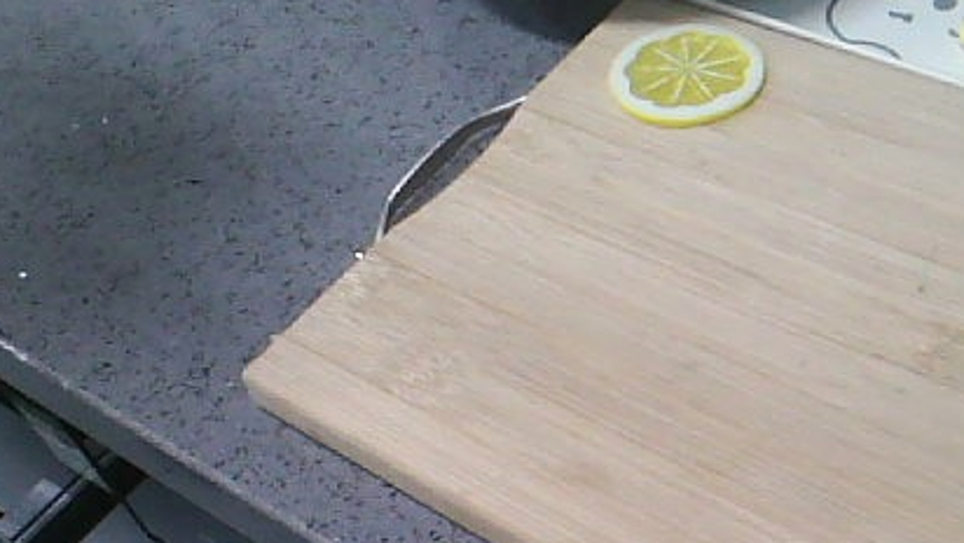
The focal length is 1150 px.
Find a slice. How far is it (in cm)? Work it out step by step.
Pixel: (684, 73)
Endpoints: (609, 76), (763, 76)
Size in pixels = 763 − 609 = 154 px
Physical size ≈ 5.8 cm
Distance from the camera = focal length × physical size ÷ size in pixels = 1150 × 5.8 ÷ 154 = 43.3 cm
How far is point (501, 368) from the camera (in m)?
0.367
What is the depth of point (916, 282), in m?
0.368
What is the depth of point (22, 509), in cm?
62.3
